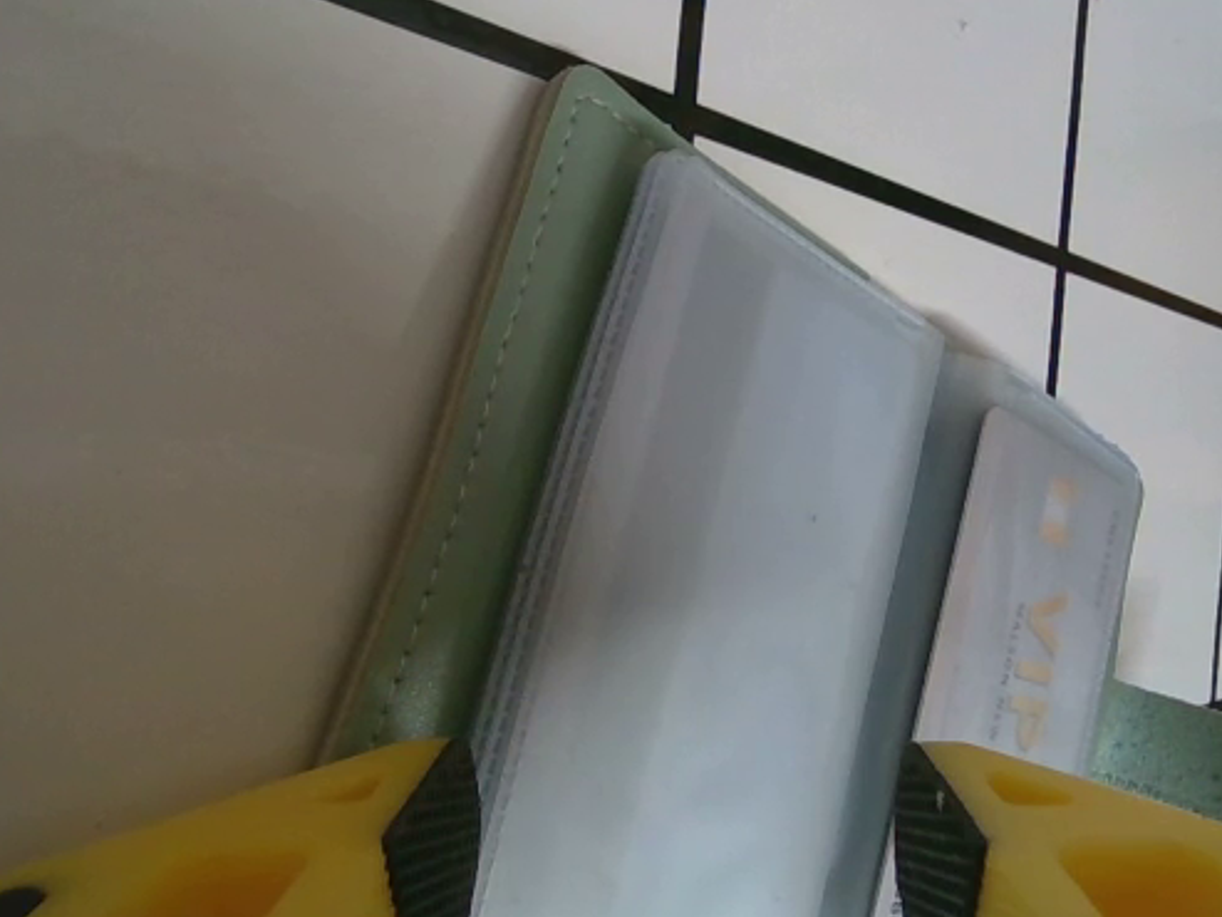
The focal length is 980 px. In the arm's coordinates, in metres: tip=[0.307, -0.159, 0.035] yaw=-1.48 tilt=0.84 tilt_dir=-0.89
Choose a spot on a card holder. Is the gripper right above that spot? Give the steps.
Card holder: pixel (702, 648)
Going straight down, the gripper lands at: (577, 740)
Error right in the picture ≈ 0.018 m
Error up in the picture ≈ 0.007 m
Picture right, in the arm's axes = (cos(yaw), sin(yaw)) = (cos(-1.48), sin(-1.48)) = (0.091, -0.996)
Picture up, in the arm's axes = (-sin(yaw), cos(yaw)) = (0.996, 0.091)
Move = error right × picture right + error up × picture up = 0.018 × (0.091, -0.996) + 0.007 × (0.996, 0.091) = (0.009, -0.017) m
Goal = tip + move = (0.307, -0.159) + (0.009, -0.017) = (0.316, -0.176) m
Distance to move = √(0.009² + (-0.017)²) = 0.019 m
Lined up (within 0.02 m)? 0.019 < 0.02, so yes
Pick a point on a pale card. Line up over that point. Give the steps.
Pale card: pixel (1029, 598)
Going straight down, the gripper lands at: (577, 740)
Error right in the picture ≈ 0.086 m
Error up in the picture ≈ 0.005 m
Picture right, in the arm's axes = (cos(yaw), sin(yaw)) = (cos(-1.48), sin(-1.48)) = (0.091, -0.996)
Picture up, in the arm's axes = (-sin(yaw), cos(yaw)) = (0.996, 0.091)
Move = error right × picture right + error up × picture up = 0.086 × (0.091, -0.996) + 0.005 × (0.996, 0.091) = (0.013, -0.085) m
Goal = tip + move = (0.307, -0.159) + (0.013, -0.085) = (0.320, -0.244) m
Distance to move = √(0.013² + (-0.085)²) = 0.086 m
Lined up already (within 0.02 m)? 0.086 ≥ 0.02, so no
